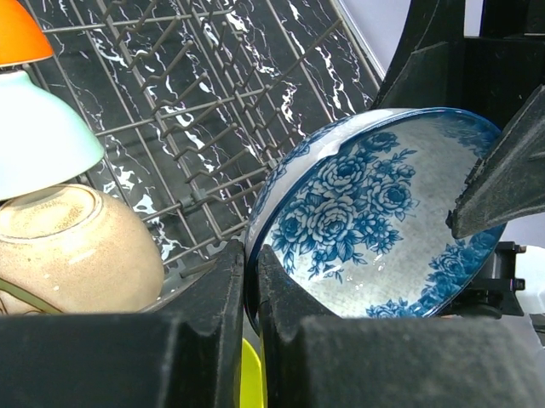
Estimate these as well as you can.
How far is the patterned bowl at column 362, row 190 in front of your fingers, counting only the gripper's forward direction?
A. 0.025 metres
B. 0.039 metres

A

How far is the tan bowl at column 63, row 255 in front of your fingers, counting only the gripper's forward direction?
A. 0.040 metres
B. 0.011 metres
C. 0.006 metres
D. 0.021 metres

D

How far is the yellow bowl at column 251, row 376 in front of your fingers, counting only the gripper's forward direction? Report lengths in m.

0.013 metres.

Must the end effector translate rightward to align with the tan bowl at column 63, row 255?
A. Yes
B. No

B

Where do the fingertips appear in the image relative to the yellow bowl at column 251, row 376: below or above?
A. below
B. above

B

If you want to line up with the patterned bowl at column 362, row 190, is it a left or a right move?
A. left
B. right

B

